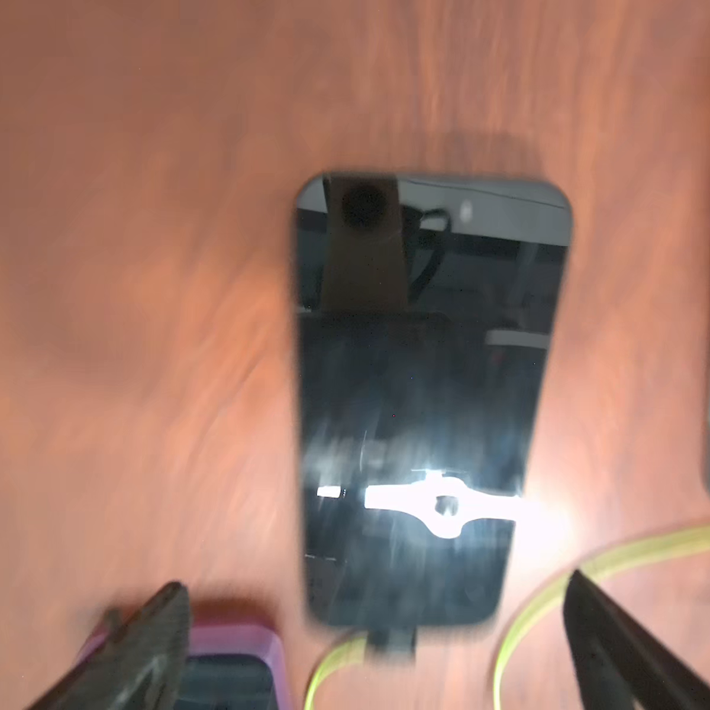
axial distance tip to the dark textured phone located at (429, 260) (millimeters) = 55
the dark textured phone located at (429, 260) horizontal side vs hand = right
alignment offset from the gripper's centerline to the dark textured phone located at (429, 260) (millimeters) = 14 right, then 61 up
